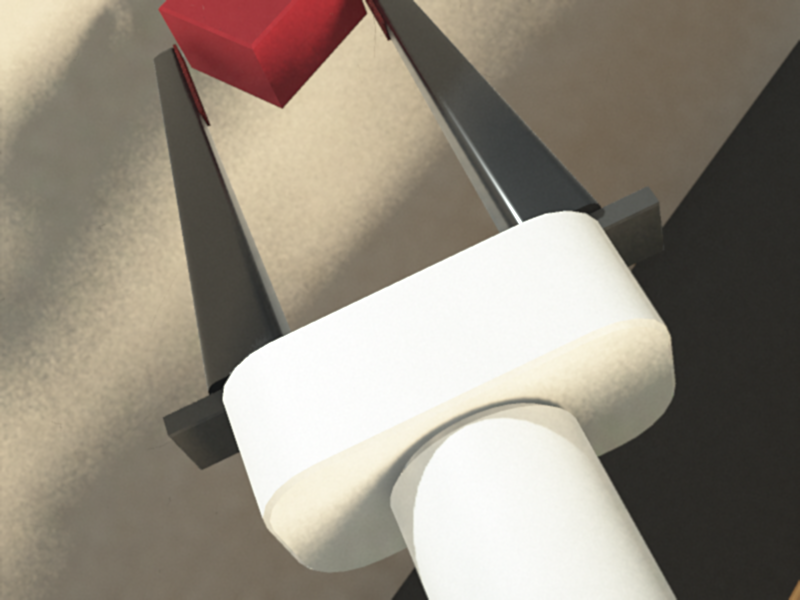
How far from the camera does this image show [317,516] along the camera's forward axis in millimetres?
237

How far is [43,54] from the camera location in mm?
355

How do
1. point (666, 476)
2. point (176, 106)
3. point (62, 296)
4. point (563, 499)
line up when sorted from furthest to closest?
point (666, 476) > point (62, 296) > point (176, 106) > point (563, 499)

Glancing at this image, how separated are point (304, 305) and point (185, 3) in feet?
1.041

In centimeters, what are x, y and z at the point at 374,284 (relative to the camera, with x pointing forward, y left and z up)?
(70.8, 1.6, 1.0)

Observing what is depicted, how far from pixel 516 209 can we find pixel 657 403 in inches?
2.10

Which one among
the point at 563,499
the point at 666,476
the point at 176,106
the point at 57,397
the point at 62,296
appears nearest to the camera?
the point at 563,499

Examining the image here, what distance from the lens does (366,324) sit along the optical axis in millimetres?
237

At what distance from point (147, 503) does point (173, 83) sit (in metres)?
0.322

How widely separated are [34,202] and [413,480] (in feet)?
0.709

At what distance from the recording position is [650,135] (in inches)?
45.65

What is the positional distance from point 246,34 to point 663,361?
0.148m

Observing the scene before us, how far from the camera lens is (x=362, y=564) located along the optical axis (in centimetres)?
26.2

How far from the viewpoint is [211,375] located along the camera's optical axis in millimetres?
257

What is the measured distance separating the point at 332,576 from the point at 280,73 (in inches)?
28.88

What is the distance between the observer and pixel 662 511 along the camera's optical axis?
51.60 inches

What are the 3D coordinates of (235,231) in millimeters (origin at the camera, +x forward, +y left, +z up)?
(282, 40, 17)

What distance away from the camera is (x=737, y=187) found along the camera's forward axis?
1.546m

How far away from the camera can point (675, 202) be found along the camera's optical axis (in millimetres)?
1501

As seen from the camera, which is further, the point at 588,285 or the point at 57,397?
the point at 57,397

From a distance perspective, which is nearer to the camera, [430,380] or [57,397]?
[430,380]

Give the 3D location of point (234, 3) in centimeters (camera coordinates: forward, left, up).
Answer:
(32.1, 4.6, 8.3)

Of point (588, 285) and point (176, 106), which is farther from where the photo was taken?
point (176, 106)
